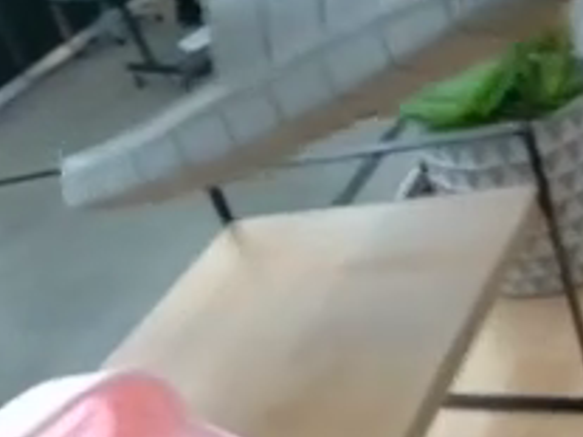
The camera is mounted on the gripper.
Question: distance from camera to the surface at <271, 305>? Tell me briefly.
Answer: It's roughly 46.5 cm from the lens.

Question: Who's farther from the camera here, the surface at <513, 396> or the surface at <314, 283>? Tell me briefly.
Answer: The surface at <513, 396>.

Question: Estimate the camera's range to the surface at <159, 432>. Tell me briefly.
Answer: 34.1 cm.

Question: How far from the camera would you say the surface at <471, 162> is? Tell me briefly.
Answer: 59.8 cm from the camera.

